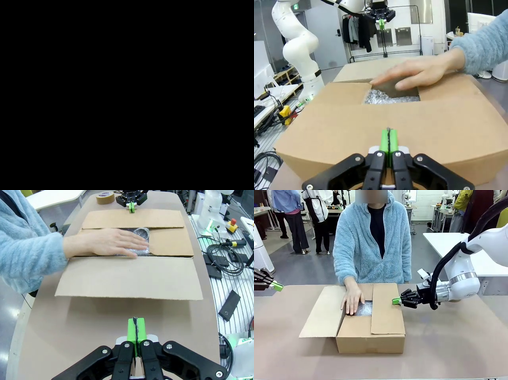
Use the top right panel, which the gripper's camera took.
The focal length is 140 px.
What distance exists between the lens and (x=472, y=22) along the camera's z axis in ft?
6.60

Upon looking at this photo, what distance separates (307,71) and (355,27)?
10.928ft

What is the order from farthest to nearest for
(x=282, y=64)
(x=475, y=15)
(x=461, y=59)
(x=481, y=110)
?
1. (x=282, y=64)
2. (x=475, y=15)
3. (x=461, y=59)
4. (x=481, y=110)

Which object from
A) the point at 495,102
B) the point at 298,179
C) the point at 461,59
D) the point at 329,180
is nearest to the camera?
the point at 329,180

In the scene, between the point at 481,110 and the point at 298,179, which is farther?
the point at 298,179

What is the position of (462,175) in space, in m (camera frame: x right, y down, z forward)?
(0.103, 0.096, 0.138)

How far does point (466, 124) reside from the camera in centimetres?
16.4

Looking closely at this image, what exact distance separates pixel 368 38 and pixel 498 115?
12.419 feet

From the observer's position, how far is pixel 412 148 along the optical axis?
5.55 inches

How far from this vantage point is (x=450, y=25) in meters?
3.31

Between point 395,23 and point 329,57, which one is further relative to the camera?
point 329,57

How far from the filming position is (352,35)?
3516mm

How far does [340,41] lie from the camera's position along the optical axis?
3.62m

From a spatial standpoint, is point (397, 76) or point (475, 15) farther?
point (475, 15)

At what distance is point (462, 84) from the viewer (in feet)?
0.86

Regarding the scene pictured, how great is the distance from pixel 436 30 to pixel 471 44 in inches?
152.61

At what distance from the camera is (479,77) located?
2.33m

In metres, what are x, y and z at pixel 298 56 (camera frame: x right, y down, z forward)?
(-0.371, -0.189, 0.540)

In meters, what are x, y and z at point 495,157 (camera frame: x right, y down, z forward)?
(0.140, 0.072, 0.119)

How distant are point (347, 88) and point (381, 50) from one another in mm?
3856

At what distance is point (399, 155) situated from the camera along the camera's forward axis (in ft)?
0.34

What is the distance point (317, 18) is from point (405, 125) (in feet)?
14.02

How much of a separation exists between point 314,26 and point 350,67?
3.98m
